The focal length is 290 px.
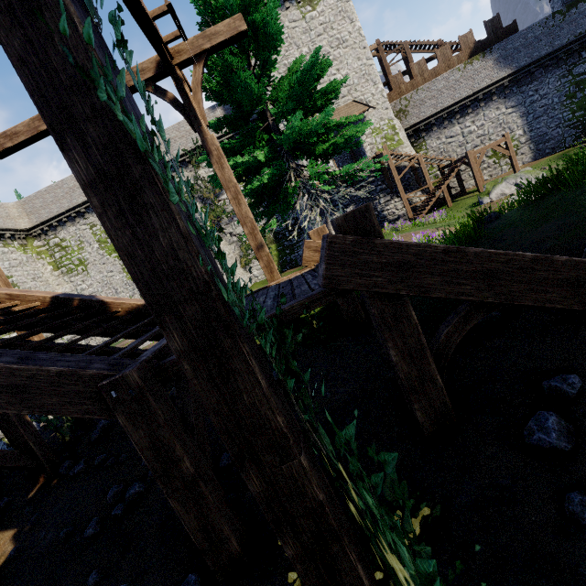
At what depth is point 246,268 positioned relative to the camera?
2934 cm

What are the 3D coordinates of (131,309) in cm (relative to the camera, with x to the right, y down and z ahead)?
(-321, 34, 582)

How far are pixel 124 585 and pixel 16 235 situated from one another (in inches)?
1324

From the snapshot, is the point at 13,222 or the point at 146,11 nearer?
the point at 146,11

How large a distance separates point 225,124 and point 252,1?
10.7 feet

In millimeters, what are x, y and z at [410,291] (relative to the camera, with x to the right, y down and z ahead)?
(1149, -13, 2861)

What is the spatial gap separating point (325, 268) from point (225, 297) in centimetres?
181

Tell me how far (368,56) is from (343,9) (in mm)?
3917

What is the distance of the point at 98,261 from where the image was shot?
1131 inches

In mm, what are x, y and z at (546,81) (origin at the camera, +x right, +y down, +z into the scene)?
(20994, -17577, 24297)

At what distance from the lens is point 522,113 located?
991 inches

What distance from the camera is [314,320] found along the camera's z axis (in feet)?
21.6

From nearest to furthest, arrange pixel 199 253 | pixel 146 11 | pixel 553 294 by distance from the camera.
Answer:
pixel 199 253 < pixel 553 294 < pixel 146 11

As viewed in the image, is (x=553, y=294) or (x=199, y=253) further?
(x=553, y=294)

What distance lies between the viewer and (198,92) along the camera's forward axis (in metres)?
6.52

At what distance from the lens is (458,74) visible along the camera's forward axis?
25.0 m

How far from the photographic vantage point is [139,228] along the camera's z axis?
1.33 meters

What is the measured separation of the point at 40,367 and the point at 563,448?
4.68 m

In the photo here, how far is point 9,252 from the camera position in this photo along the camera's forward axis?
1001 inches

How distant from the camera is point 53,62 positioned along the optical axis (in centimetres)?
121

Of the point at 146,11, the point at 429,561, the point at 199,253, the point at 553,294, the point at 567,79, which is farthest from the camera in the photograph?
the point at 567,79

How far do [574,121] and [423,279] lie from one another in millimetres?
34332

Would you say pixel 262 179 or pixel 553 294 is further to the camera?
pixel 262 179
